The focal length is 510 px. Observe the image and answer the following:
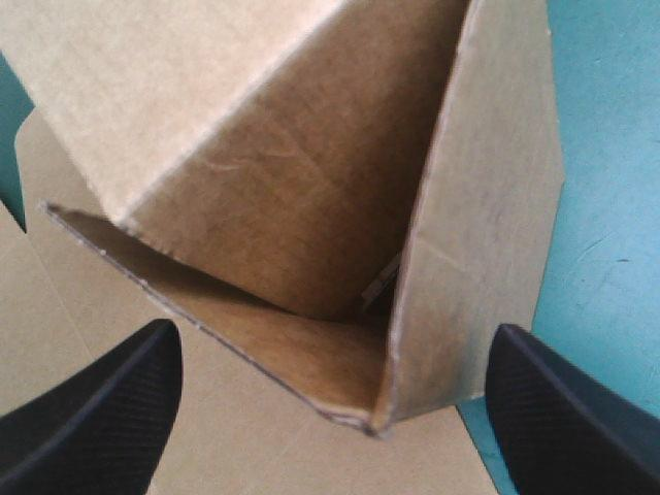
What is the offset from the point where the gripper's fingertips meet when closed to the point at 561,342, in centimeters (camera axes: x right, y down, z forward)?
(10.1, 2.1, 10.4)

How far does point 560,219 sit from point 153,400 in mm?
199

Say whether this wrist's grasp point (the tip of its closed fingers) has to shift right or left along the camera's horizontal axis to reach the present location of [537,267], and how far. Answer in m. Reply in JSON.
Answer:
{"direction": "right", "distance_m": 0.086}

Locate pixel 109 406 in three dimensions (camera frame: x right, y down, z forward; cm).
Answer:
(-3.7, 3.1, 8.7)

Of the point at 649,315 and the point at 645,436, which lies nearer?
the point at 645,436

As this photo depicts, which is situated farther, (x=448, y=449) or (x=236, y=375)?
(x=236, y=375)

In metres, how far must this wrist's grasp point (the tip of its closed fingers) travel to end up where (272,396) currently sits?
0.170

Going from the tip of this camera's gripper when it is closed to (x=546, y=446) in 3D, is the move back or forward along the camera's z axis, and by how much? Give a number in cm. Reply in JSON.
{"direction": "back", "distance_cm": 2.9}

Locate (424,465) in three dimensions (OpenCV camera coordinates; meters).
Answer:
(0.045, 0.112, 0.238)

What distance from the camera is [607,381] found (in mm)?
216

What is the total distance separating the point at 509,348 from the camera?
0.108m

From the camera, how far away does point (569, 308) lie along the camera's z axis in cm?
22.8

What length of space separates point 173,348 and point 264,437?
0.594ft

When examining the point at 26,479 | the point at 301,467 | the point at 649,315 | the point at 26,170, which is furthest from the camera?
the point at 26,170

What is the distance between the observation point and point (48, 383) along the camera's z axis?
1.172 ft

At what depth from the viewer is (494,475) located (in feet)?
0.738

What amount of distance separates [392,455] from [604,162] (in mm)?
169

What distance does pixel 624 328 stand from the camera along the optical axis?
21.7 cm

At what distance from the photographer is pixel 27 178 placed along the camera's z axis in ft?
1.355

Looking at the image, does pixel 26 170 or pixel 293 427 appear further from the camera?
pixel 26 170

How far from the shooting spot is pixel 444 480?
0.765ft

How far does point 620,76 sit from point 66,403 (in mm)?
257

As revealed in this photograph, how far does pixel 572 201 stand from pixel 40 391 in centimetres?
35.9

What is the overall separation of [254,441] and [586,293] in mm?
183

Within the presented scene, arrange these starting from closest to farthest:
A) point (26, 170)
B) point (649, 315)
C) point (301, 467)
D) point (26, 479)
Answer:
1. point (26, 479)
2. point (649, 315)
3. point (301, 467)
4. point (26, 170)

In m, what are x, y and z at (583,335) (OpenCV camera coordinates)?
(0.111, 0.049, 0.223)

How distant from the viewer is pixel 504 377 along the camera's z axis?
0.110 metres
